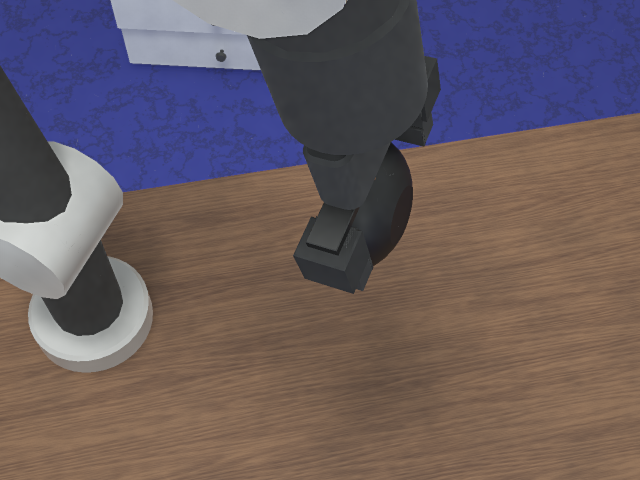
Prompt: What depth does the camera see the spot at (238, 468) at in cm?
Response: 79.6 cm

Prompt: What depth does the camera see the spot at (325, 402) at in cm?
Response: 83.0 cm

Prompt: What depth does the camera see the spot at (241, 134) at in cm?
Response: 215.5 cm

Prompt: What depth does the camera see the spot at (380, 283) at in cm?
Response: 90.1 cm

